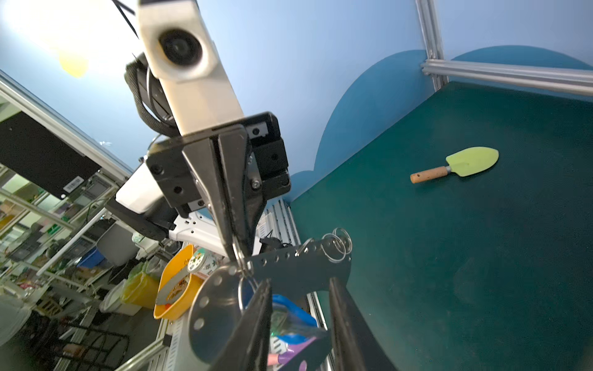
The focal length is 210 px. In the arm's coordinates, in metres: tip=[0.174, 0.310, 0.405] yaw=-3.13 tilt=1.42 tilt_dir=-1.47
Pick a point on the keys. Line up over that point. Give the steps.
Keys: at (245, 268)
Spot straight below the gripper: below the picture
Gap right in the picture ≈ -0.024 m
Gap up in the picture ≈ 0.011 m
Picture right, in the arm's axes = (cos(yaw), sin(yaw)) = (cos(-3.13), sin(-3.13)) = (-1.000, -0.012)
Picture up, in the arm's axes = (-sin(yaw), cos(yaw)) = (0.012, -1.000)
Move = gap right * picture right + gap up * picture up = -0.024 * (-1.000, -0.012) + 0.011 * (0.012, -1.000) = (0.024, -0.011) m
Target = tip + move = (0.174, 0.310) + (0.024, -0.011) = (0.198, 0.299) m
Length of the move = sqrt(0.024^2 + (-0.011)^2) = 0.026 m
Lined up before moving (within 0.02 m)? 0.026 >= 0.02, so no
